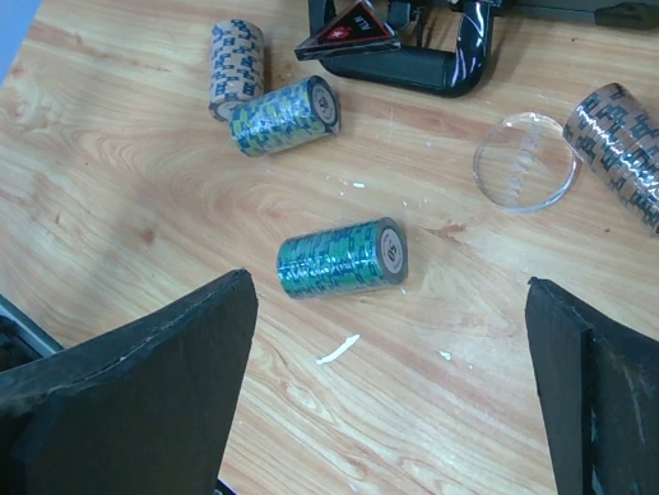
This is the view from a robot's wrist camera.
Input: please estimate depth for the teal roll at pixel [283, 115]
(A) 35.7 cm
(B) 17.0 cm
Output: A
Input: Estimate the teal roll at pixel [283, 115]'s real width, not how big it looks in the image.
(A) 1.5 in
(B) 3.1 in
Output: A
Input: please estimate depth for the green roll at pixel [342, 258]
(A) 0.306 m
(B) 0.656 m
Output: A
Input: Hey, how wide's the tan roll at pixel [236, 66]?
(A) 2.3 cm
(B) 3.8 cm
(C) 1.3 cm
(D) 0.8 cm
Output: B
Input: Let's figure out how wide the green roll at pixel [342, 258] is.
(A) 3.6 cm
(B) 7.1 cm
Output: A
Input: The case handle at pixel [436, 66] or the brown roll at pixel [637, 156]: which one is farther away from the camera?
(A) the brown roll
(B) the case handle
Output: B
